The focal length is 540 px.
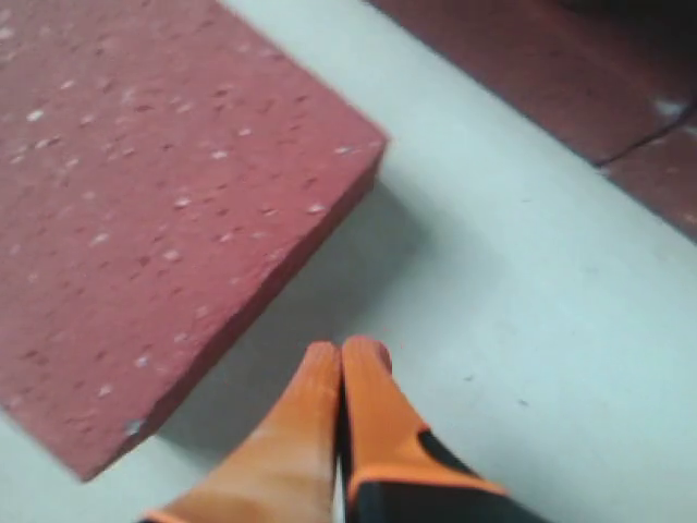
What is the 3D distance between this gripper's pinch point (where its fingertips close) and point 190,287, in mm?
45

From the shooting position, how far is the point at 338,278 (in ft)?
0.602

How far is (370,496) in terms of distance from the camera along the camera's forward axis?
0.064 m

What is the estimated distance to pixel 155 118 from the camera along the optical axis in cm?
13.9

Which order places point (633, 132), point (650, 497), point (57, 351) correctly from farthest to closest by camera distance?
1. point (650, 497)
2. point (633, 132)
3. point (57, 351)

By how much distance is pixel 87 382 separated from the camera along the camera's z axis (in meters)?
0.131

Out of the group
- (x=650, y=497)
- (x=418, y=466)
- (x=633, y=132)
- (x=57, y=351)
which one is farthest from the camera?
(x=650, y=497)

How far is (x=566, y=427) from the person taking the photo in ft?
0.595

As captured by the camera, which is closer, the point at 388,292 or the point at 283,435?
the point at 283,435

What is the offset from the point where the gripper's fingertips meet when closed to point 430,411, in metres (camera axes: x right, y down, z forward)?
(0.029, 0.026, 0.060)

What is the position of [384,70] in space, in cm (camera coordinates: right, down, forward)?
(1.4, -6.1, 19.4)

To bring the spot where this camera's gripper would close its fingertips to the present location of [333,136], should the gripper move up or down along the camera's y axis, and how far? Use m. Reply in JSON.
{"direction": "up", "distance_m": 0.059}

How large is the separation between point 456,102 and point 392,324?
8.2cm

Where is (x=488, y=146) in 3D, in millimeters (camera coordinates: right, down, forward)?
(51, -33, 192)

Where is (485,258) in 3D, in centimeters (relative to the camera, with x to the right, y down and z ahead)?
(4.8, 0.7, 18.7)

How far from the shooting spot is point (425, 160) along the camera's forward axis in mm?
190

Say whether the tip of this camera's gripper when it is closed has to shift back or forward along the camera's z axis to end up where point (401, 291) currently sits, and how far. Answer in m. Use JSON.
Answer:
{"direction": "forward", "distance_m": 0.064}

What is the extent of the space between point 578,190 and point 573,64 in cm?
5.5

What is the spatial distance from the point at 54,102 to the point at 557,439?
0.598ft

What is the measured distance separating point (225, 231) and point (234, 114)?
0.031m

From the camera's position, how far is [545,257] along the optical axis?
7.40 inches

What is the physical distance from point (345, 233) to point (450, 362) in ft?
0.185

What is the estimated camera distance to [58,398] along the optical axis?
0.131 metres

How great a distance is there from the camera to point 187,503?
0.200ft

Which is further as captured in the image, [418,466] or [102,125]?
[102,125]

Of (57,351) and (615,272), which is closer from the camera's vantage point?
(57,351)

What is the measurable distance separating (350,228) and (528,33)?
81 millimetres
